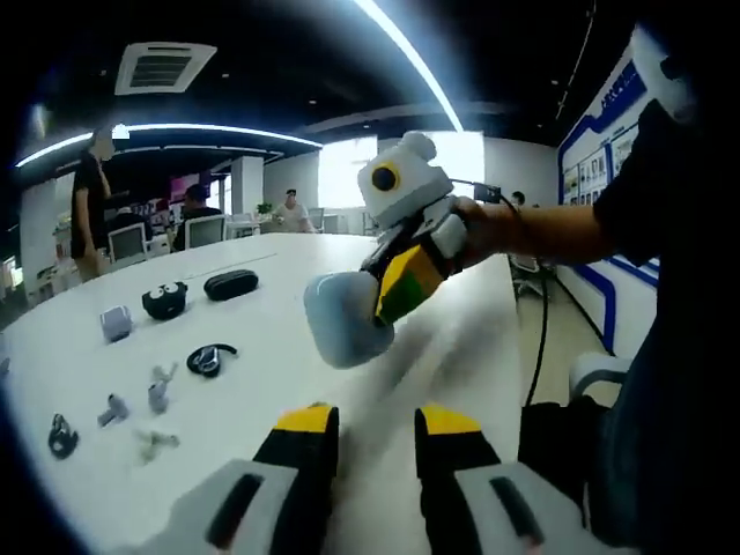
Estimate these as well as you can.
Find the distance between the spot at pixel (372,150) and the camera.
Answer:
4682 millimetres
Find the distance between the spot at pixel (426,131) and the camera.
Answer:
3977 millimetres
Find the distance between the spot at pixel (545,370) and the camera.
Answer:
1202 millimetres
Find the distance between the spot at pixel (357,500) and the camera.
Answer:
80 millimetres
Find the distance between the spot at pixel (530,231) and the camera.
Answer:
237 millimetres
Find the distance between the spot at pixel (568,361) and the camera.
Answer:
1250 millimetres
